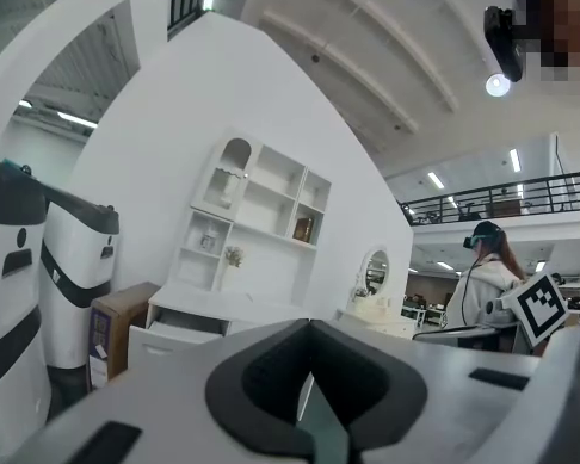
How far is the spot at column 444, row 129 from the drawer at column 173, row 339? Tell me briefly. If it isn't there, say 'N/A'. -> Close to 7.28m.
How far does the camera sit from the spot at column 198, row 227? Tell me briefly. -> Estimated at 1.34m.
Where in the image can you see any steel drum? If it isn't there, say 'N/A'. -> N/A
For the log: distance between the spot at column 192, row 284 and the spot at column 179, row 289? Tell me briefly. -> About 0.21m, straight-line.
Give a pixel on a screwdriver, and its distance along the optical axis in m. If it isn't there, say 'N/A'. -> N/A
